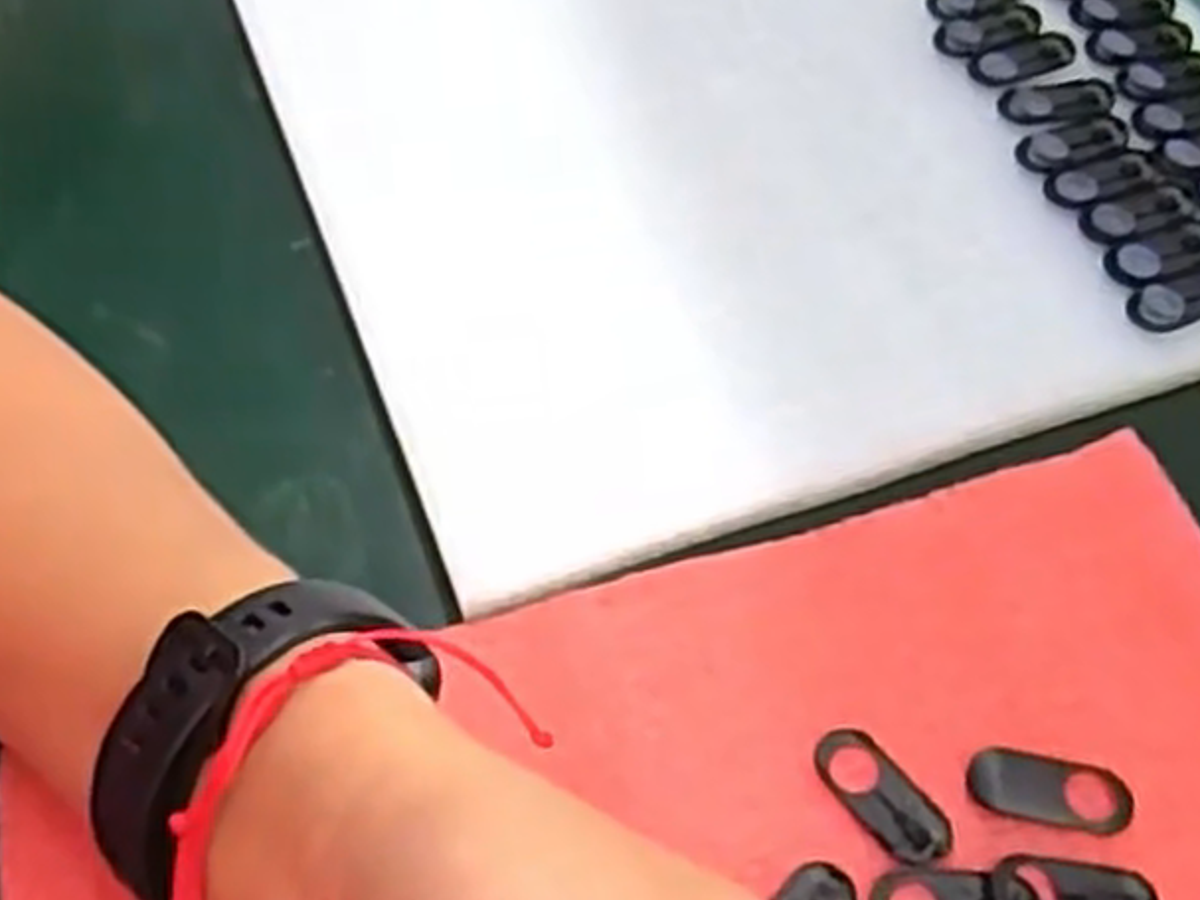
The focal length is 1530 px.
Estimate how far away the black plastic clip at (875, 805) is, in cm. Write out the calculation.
Edge pixels: (823, 735), (942, 860)
Real size ≈ 3.4 cm
Apparent size = √((942 − 823)² + (860 − 735)²) = 173 px
Depth = focal length × real size / apparent size = 1530 × 3.4 / 173 = 30.1 cm
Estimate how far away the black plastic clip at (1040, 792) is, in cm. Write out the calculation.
Edge pixels: (965, 775), (1135, 808)
Real size ≈ 3.5 cm
Apparent size = √((1135 − 965)² + (808 − 775)²) = 173 px
Depth = focal length × real size / apparent size = 1530 × 3.5 / 173 = 31.0 cm
